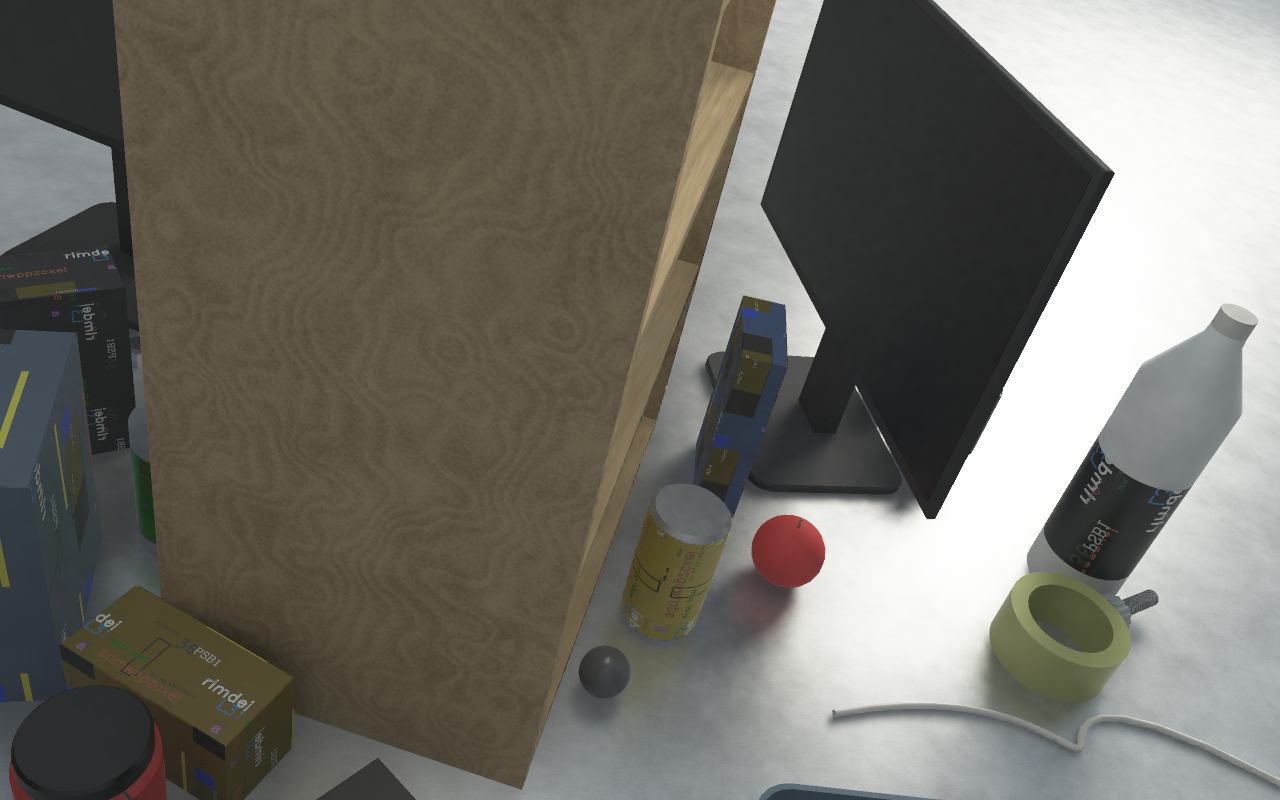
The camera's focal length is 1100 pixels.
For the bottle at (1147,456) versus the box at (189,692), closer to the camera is the box.
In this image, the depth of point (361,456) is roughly 62.5 cm.
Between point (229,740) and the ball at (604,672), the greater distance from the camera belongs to the ball at (604,672).
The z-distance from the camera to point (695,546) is 83.5 cm.
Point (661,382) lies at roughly 108.1 cm from the camera.
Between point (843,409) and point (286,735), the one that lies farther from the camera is point (843,409).
